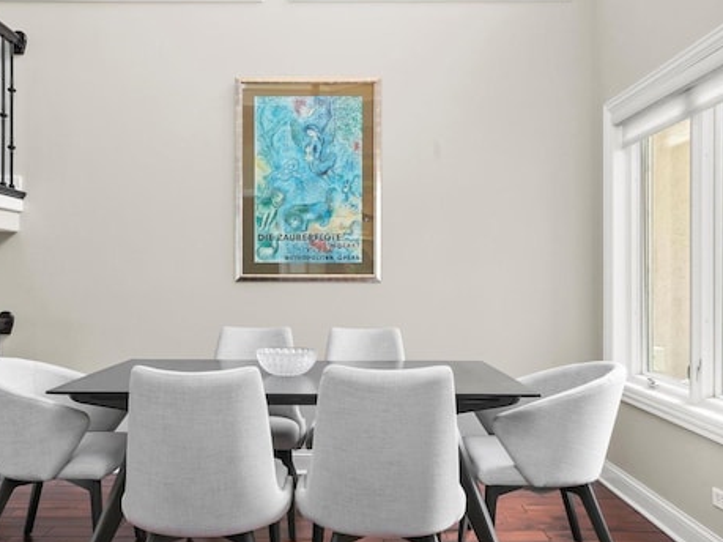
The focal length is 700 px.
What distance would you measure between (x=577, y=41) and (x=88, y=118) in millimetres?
3050

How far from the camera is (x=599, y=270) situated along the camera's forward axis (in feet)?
14.4

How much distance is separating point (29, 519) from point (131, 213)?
6.24 ft

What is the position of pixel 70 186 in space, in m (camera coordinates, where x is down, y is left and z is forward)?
(-0.52, 1.81, 4.21)

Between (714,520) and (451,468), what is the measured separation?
60.2 inches

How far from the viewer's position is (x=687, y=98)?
3.43m

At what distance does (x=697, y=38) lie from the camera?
126 inches

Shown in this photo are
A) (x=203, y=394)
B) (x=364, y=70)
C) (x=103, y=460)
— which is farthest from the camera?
(x=364, y=70)

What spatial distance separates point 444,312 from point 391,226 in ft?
2.06

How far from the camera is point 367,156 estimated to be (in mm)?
4332

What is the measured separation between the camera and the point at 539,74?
4424 mm

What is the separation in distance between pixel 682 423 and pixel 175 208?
2.98 metres

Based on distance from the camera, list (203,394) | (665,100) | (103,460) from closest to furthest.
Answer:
(203,394) < (103,460) < (665,100)

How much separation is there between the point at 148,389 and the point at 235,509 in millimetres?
449

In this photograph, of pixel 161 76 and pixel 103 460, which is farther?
pixel 161 76

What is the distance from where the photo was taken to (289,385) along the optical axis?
2601 mm

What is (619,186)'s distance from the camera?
13.7 ft

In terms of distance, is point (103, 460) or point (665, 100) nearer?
point (103, 460)

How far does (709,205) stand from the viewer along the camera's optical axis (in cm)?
330

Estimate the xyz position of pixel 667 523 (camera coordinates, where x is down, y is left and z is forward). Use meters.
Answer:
(1.19, -1.43, 3.38)

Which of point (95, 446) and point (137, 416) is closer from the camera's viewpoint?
point (137, 416)

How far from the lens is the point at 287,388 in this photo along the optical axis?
252cm

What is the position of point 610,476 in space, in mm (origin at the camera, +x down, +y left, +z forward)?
(1184, -1425, 4126)
